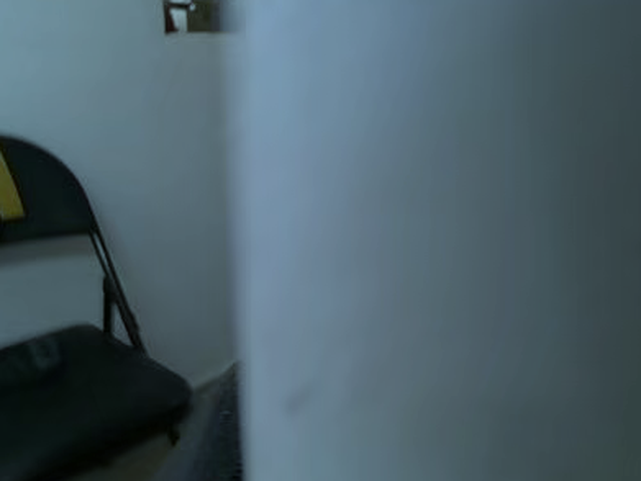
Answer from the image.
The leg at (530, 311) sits 57 millimeters from the camera.
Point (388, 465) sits 62 millimeters from the camera.
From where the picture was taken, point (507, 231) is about 56 millimeters away.
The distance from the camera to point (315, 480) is 66 millimeters.
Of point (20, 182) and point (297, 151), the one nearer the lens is point (297, 151).
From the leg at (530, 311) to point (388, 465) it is 20 millimeters.
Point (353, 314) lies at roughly 62 millimeters from the camera.
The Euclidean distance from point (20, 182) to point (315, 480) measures 1059 millimeters.
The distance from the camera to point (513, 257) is 56 millimeters.
